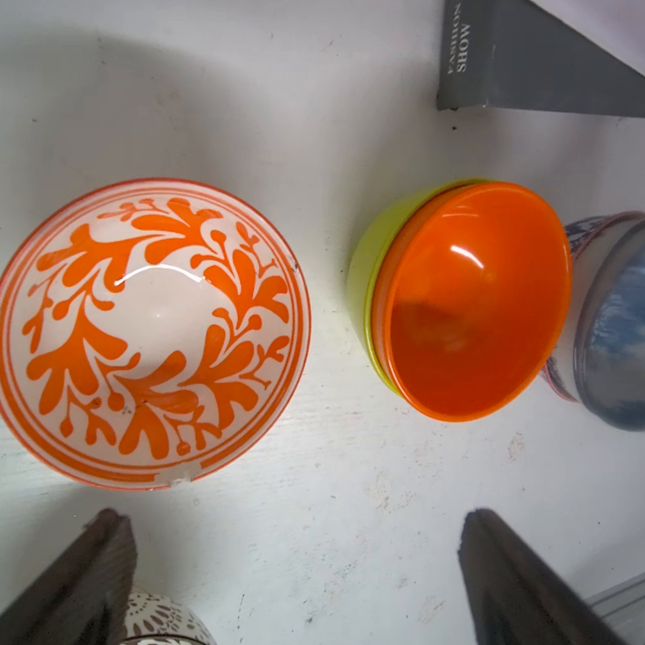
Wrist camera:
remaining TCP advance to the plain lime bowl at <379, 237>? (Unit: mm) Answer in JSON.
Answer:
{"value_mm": 132}
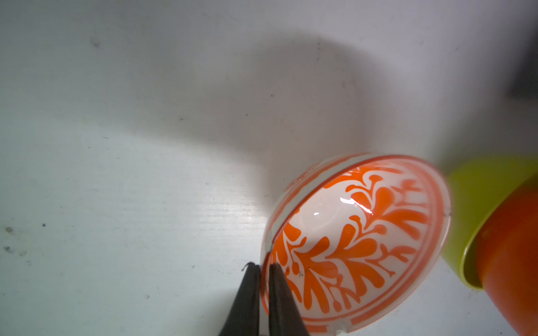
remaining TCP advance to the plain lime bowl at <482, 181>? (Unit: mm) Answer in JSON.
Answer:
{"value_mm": 53}
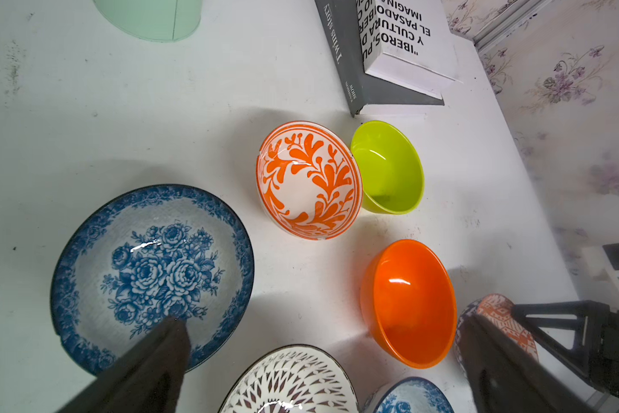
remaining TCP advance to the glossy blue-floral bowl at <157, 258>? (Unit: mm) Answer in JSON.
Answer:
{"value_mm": 115}
